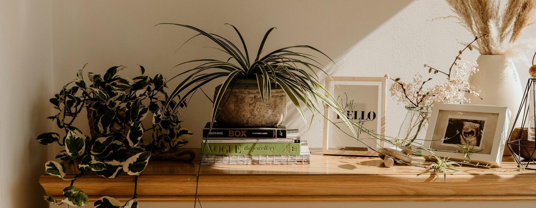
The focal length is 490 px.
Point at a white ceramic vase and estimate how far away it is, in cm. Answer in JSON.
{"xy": [497, 84], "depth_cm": 147.4}
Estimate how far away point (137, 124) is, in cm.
131.5
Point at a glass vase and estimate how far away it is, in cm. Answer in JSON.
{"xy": [414, 125], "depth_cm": 149.9}
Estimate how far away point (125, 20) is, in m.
1.600
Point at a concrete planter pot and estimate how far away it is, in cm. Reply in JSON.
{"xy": [251, 106], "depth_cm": 138.6}
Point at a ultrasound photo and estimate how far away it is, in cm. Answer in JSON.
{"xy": [464, 132], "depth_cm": 140.3}
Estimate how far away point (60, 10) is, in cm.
156.8
